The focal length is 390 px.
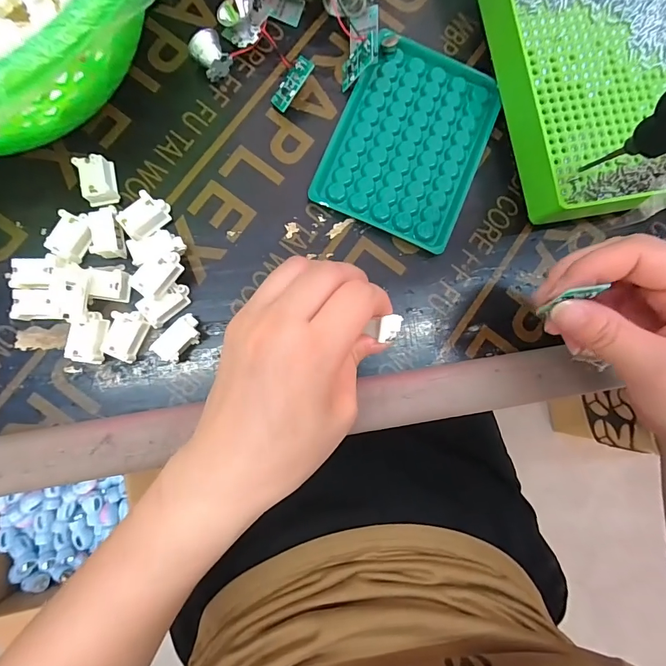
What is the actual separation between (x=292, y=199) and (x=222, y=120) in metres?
0.069

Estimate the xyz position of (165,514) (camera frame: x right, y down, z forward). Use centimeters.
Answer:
(-7.8, 8.4, 18.2)

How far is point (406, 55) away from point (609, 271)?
7.71 inches

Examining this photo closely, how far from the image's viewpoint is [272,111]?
0.845 feet

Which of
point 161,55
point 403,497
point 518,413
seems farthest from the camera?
point 518,413

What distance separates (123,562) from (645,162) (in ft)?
1.280

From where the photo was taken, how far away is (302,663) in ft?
0.789

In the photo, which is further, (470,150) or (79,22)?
(470,150)

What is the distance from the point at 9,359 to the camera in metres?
0.229

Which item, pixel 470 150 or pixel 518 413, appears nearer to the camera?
pixel 470 150

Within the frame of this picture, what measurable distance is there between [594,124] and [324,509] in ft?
1.100

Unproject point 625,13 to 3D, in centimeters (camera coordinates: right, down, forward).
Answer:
(19.9, -21.7, 26.7)

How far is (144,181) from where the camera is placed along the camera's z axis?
0.245 meters

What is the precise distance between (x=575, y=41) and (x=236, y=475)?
1.135 feet

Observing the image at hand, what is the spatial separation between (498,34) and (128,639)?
41.1 centimetres

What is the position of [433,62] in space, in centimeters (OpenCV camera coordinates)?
(6.8, -18.5, 26.8)

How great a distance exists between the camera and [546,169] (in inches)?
9.07

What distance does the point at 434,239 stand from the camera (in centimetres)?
25.6

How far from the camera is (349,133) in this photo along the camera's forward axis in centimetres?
25.7

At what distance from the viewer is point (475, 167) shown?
0.846ft

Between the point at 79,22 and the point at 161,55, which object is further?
the point at 161,55

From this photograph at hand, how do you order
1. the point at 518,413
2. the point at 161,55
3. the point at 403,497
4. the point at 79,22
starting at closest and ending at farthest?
the point at 79,22 < the point at 161,55 < the point at 403,497 < the point at 518,413

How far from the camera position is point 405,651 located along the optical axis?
237 millimetres
